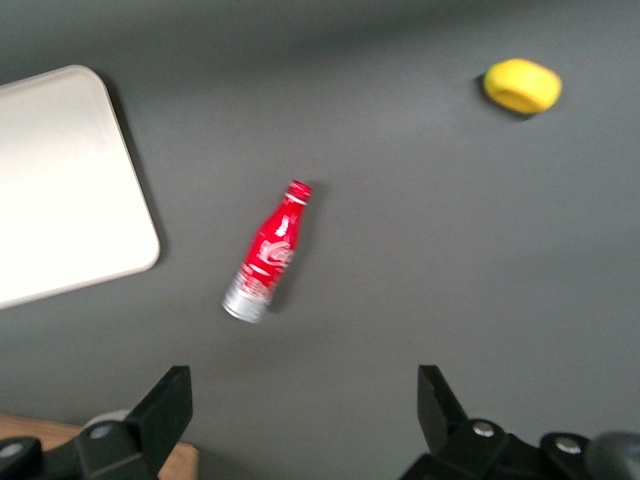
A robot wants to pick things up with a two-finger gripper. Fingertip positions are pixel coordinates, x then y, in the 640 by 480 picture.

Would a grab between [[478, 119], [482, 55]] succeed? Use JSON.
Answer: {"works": false, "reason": "slips"}

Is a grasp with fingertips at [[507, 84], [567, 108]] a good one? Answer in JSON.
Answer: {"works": false, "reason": "finger_hits_object"}

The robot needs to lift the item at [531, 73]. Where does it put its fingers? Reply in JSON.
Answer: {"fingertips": [[507, 119], [532, 53]]}

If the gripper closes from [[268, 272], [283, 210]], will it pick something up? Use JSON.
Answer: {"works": false, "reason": "too_narrow"}

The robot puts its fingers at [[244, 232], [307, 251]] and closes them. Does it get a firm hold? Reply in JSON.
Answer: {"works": true}

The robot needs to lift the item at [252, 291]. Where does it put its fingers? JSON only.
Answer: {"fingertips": [[246, 239], [296, 263]]}

